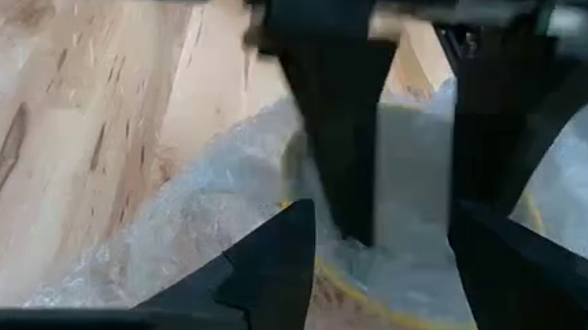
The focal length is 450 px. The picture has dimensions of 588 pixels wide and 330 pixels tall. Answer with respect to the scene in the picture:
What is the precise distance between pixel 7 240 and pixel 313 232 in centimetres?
17.6

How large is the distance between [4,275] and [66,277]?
0.077 feet

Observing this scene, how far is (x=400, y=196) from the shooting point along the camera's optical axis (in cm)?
13.8

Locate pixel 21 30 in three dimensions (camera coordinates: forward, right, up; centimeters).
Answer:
(31.4, -18.0, 9.0)

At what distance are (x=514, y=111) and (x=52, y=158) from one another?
0.229 metres

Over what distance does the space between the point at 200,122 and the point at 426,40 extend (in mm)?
247

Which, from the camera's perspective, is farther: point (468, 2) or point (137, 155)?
point (137, 155)

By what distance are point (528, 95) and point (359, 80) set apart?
5.0 cm

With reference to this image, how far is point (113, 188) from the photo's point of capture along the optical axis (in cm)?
24.3

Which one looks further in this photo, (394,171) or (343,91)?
(394,171)

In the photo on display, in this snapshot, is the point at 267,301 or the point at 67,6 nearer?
the point at 267,301

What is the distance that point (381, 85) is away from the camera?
0.353 ft

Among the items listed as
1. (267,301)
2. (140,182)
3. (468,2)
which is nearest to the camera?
(267,301)

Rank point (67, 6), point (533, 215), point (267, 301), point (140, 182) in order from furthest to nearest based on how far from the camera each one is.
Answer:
point (67, 6) → point (140, 182) → point (533, 215) → point (267, 301)

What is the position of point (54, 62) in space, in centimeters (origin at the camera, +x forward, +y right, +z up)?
(30.0, -15.2, 6.6)

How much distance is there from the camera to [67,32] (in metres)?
0.323

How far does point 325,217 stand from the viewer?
127 millimetres

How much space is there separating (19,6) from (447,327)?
0.355 m

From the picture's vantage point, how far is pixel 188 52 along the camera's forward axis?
333 millimetres

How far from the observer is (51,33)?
318 millimetres

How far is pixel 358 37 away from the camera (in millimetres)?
96

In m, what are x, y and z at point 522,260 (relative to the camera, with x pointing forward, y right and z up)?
(0.070, 0.038, -0.016)

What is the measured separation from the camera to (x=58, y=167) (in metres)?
0.246
